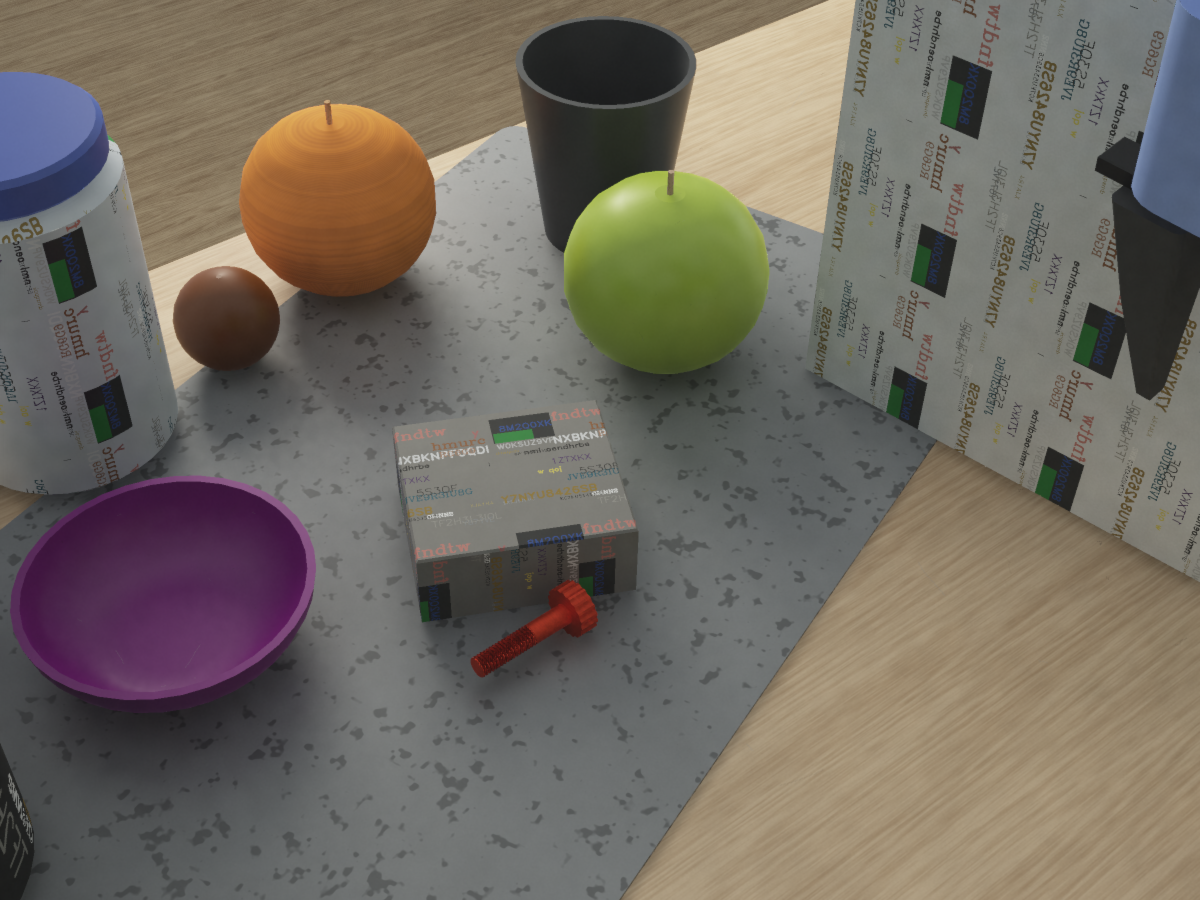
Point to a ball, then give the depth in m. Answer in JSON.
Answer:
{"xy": [226, 318], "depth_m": 0.631}

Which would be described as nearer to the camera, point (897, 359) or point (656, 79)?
point (897, 359)

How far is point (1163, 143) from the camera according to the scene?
1.385 feet

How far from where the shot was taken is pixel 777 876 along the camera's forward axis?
49.4 centimetres

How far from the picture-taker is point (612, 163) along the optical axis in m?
0.67

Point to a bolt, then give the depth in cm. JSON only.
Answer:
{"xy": [561, 614], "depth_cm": 55.1}

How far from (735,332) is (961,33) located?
0.15 meters

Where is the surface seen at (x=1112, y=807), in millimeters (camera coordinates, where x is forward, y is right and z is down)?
(514, 166, 115)

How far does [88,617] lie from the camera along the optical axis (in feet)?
1.82

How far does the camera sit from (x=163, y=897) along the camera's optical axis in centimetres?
48.4

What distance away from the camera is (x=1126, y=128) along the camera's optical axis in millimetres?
506

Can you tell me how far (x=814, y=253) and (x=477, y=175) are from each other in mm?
168

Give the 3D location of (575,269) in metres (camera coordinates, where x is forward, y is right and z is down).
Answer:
(0.630, -0.010, -0.071)

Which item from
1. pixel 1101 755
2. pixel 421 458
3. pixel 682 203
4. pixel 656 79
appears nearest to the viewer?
pixel 1101 755

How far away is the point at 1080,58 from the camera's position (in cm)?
50.4

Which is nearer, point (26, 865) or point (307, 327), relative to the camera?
point (26, 865)

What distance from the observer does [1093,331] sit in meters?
0.56

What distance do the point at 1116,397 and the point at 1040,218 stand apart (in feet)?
0.23

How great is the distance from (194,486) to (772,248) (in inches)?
11.53
